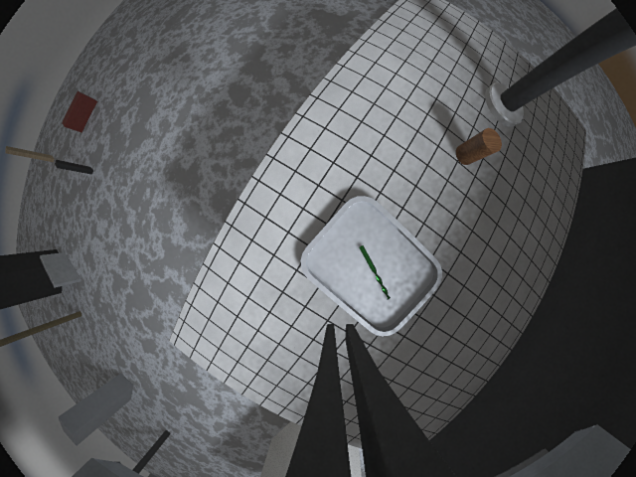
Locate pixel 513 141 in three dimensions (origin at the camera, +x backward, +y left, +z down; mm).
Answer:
(-306, -366, -181)

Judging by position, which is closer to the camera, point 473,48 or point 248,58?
point 473,48

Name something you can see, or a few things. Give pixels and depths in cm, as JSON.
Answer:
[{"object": "tray", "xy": [389, 258], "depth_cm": 32.9}, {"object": "cylinder", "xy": [479, 146], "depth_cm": 25.0}]

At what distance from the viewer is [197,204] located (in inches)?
49.82

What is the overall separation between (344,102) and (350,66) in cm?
8.0

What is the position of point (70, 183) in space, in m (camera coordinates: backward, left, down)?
(-1.356, 2.483, -0.552)

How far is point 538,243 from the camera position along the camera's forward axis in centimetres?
31.2

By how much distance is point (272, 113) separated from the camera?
121.2 cm

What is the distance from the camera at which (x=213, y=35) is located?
1203mm

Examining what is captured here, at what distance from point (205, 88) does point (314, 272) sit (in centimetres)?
157.2

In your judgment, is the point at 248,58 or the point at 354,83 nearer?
the point at 354,83

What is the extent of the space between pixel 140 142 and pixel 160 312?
123.5 cm

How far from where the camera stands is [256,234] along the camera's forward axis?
34.2 cm

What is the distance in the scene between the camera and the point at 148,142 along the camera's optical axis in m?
1.271

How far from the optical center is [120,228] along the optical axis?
4.323ft

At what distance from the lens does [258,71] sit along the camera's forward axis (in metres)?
1.202

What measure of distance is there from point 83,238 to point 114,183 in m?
0.675

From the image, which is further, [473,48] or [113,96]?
[113,96]
